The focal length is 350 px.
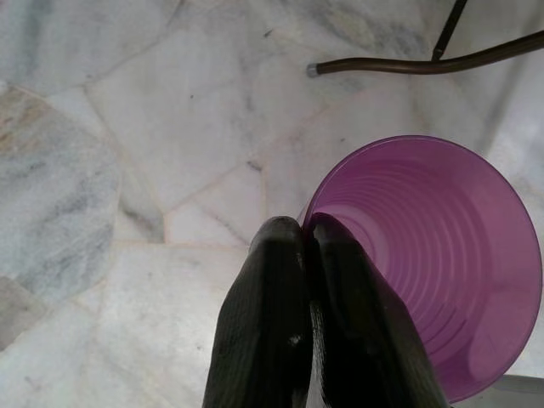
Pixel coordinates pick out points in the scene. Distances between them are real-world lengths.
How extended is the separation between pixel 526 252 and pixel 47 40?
958 mm

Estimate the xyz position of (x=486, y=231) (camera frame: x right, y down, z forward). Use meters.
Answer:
(0.075, 0.009, 0.121)

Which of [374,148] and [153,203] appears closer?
[374,148]

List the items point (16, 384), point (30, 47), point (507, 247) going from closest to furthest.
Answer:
point (507, 247) < point (16, 384) < point (30, 47)

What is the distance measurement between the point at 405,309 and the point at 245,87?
69.5 cm

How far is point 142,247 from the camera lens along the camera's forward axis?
667mm

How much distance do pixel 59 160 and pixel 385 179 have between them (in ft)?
2.436

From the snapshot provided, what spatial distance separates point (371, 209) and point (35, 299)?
2.392ft

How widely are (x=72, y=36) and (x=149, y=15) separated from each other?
0.587 feet

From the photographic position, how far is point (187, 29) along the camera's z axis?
0.732 meters

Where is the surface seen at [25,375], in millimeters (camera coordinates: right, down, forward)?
(-464, 316, 641)

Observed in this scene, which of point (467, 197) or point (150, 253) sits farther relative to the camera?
point (150, 253)

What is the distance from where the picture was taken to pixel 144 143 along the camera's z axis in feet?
2.288

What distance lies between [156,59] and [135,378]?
0.637 m

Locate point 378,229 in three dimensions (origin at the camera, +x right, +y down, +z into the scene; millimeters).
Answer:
(48, 11, 161)

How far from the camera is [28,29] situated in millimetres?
771

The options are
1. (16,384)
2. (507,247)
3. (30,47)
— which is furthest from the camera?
(30,47)

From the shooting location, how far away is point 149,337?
0.647 m

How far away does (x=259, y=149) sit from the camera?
2.252 ft

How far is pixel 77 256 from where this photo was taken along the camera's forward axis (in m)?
0.665

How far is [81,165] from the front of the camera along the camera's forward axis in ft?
2.279

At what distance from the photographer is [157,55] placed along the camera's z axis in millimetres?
728

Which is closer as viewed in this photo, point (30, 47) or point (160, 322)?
point (160, 322)
